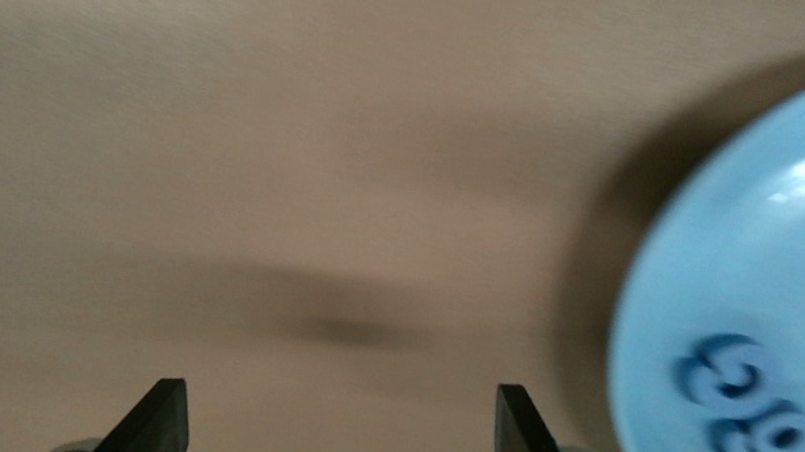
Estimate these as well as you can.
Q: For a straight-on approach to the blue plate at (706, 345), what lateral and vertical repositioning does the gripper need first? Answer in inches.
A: right 5.5 inches, then up 0.3 inches
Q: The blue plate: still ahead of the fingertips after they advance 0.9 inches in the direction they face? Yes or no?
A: yes
